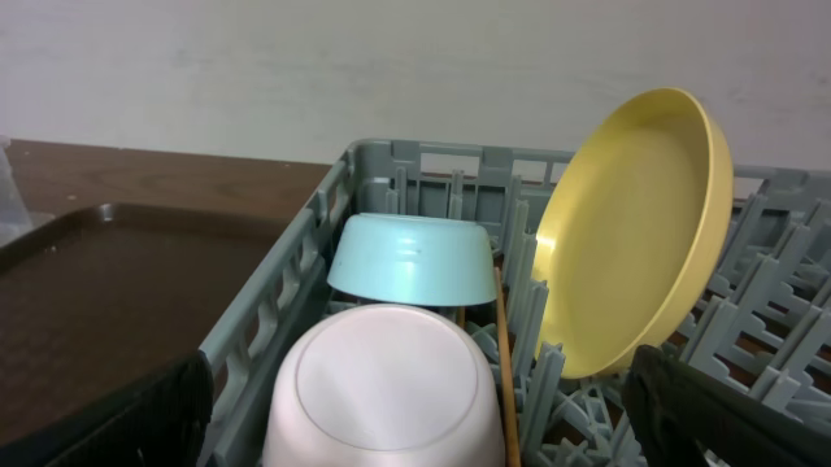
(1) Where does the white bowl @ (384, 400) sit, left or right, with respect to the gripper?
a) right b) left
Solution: b
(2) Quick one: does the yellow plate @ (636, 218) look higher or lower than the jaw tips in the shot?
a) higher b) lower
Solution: a
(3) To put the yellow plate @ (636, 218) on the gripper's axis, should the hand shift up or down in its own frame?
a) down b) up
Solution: a
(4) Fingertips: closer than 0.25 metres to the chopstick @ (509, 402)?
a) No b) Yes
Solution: b
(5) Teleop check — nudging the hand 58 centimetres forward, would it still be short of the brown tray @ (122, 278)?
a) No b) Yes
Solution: a
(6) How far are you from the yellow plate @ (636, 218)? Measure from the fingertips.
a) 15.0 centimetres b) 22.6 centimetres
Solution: b
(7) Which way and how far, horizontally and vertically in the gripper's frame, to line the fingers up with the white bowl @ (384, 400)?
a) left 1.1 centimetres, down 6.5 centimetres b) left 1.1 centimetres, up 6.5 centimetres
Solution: a
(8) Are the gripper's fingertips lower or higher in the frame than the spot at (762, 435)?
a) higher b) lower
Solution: a
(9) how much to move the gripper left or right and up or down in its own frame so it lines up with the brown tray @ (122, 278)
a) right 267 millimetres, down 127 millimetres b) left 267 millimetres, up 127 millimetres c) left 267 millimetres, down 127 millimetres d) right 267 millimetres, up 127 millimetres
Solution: c
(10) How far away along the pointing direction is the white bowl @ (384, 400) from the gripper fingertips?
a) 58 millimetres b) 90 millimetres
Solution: a
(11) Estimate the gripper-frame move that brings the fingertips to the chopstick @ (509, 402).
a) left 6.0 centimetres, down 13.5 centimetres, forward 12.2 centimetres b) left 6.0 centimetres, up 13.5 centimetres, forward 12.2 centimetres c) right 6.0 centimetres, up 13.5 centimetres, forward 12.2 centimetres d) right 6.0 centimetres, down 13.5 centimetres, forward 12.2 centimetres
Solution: d
